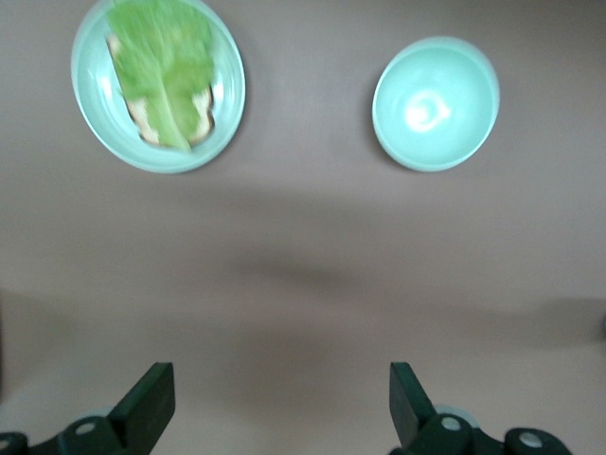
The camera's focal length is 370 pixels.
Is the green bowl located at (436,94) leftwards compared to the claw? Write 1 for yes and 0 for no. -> 0
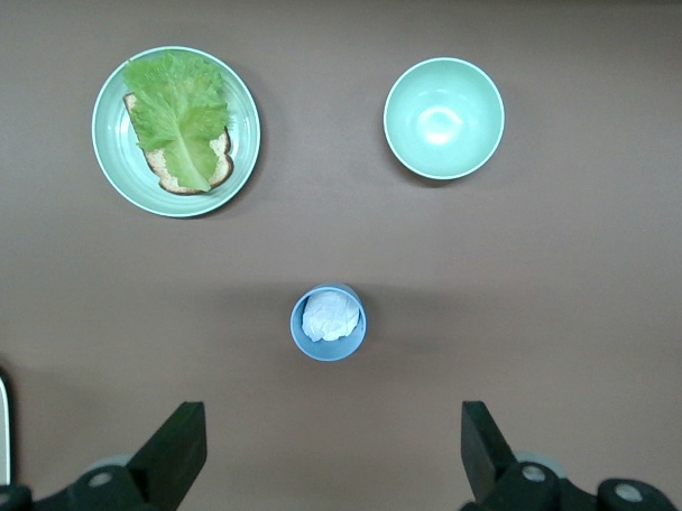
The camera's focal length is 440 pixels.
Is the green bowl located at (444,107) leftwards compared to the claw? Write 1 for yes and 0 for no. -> 0
